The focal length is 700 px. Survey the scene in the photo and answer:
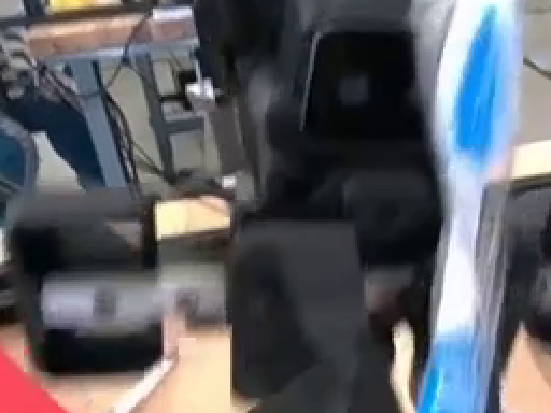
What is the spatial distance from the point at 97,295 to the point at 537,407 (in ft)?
0.986

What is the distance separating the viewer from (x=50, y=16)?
6.130 ft

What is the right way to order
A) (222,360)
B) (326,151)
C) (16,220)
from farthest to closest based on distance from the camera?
(222,360), (326,151), (16,220)

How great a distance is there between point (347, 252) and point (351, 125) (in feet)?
0.129

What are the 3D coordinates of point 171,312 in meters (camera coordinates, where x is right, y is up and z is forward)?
(-0.027, -0.028, 0.190)

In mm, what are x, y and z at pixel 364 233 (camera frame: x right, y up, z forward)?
(25, -7, 190)

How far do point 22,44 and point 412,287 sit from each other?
1824mm

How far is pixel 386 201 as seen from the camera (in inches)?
7.46

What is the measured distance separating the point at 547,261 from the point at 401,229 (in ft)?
0.157

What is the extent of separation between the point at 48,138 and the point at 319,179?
1.883 metres

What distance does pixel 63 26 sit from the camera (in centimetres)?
181.3

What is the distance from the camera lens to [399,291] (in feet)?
0.636

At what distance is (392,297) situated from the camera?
19.4cm

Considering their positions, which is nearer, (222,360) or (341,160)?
(341,160)

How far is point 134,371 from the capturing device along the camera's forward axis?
0.675 ft

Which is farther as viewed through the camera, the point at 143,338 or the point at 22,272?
the point at 143,338

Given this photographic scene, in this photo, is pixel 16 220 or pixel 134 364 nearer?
pixel 16 220

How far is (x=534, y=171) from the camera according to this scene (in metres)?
0.683

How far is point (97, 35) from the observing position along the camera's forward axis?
1.780 m

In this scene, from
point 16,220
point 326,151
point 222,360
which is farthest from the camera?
point 222,360

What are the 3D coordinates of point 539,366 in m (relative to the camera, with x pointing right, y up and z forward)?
(0.170, -0.103, 0.423)

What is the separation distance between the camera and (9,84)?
1911 mm
